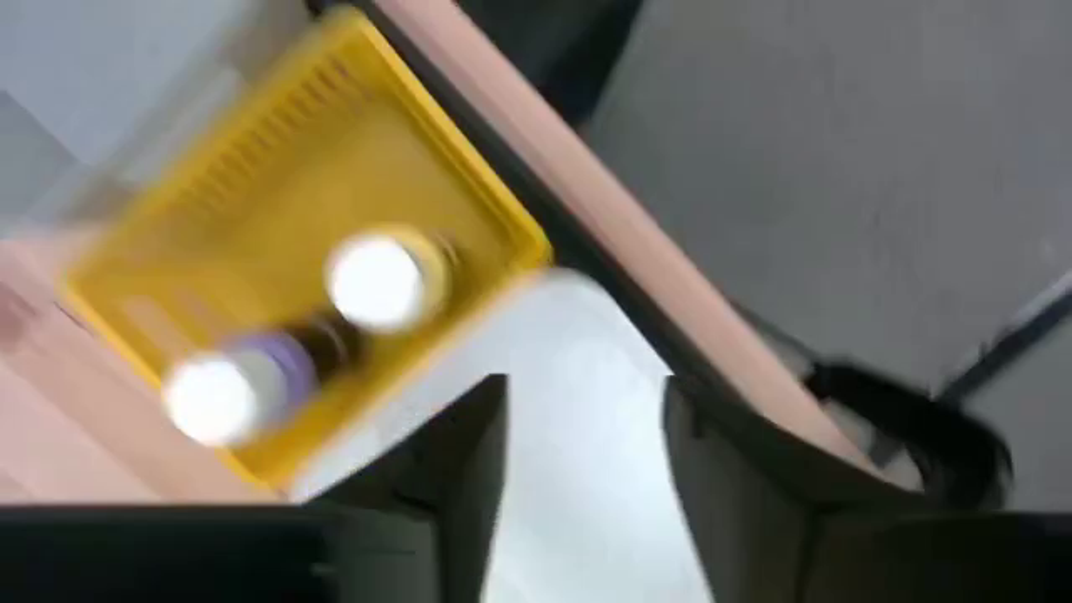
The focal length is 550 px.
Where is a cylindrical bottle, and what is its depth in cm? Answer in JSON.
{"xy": [237, 391], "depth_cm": 16.3}
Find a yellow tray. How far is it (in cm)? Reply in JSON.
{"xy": [337, 156], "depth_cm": 25.0}
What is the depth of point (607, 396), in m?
0.266
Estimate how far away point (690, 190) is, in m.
1.113
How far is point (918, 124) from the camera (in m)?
1.110
